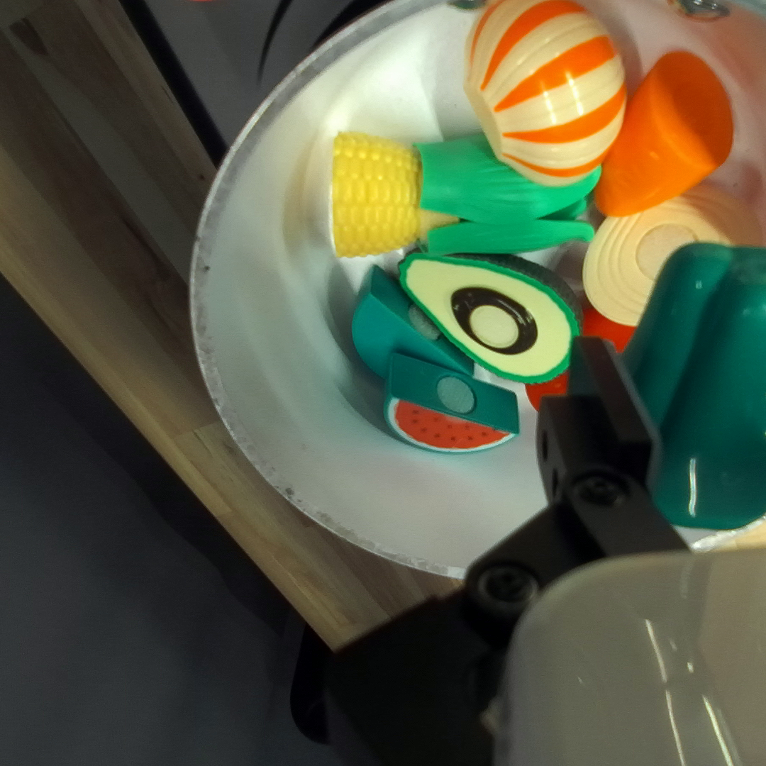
Determine whether the melon slice or the striped ball is closer to the camera.
The striped ball
Give the depth of the avocado relative to the camera.
About 24.8 centimeters
Compute the real length of the melon slice.
About 5.0 centimeters
Compare the depth of the onion and the green pepper; which is closer to the camera?
The green pepper
